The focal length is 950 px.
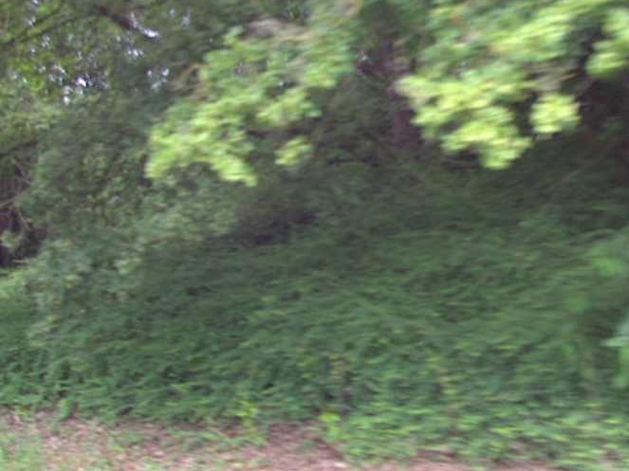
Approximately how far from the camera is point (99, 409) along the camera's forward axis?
8.45 metres

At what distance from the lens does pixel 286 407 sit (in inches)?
281

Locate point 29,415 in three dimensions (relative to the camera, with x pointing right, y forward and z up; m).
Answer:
(-2.75, 8.97, -1.69)

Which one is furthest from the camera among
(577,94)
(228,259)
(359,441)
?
(228,259)

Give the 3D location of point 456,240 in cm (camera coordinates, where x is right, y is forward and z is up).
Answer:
(115, 775, -5)

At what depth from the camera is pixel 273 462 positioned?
21.7 feet

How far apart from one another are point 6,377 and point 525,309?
18.7 ft

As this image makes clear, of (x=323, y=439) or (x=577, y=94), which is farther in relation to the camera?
(x=323, y=439)

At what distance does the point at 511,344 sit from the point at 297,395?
1.81 metres

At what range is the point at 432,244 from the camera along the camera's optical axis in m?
8.03

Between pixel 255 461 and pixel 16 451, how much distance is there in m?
2.44

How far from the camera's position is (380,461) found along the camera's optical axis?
6174 mm

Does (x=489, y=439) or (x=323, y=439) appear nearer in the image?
(x=489, y=439)

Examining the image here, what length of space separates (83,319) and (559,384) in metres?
3.85

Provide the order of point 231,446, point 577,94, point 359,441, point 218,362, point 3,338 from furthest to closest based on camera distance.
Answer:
point 3,338, point 218,362, point 231,446, point 359,441, point 577,94

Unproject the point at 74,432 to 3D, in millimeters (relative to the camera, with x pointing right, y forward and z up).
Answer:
(-2145, 8264, -1710)

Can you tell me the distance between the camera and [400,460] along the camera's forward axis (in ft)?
20.0

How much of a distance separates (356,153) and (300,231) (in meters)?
2.05

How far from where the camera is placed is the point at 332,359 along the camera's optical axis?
7.06 metres

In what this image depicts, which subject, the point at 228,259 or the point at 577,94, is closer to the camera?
the point at 577,94

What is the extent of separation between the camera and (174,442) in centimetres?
758

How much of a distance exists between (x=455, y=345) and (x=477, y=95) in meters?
2.52

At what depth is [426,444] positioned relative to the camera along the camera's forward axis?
6.13 m
